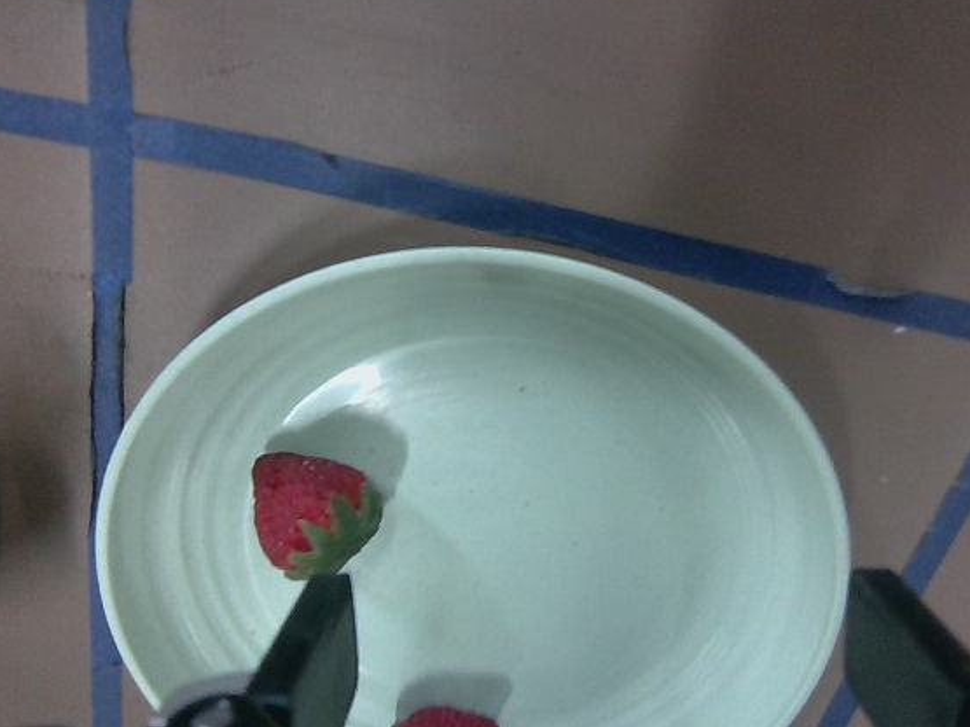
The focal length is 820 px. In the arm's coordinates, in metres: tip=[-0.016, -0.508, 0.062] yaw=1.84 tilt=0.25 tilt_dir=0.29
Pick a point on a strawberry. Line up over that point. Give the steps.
Strawberry: at (318, 507)
Going straight down, the gripper lands at: (586, 431)
Error right in the picture ~ -0.066 m
Error up in the picture ~ -0.007 m
Picture right, in the arm's axes = (cos(yaw), sin(yaw)) = (cos(1.84), sin(1.84)) = (-0.266, 0.964)
Picture up, in the arm's axes = (-sin(yaw), cos(yaw)) = (-0.964, -0.266)
Move = error right * picture right + error up * picture up = -0.066 * (-0.266, 0.964) + (-0.007) * (-0.964, -0.266) = (0.024, -0.062) m
Goal = tip + move = (-0.016, -0.508) + (0.024, -0.062) = (0.008, -0.570) m
Distance to move = sqrt(0.024**2 + (-0.062)**2) = 0.066 m
Lined up to begin with (within 0.02 m)? 0.066 >= 0.02, so no
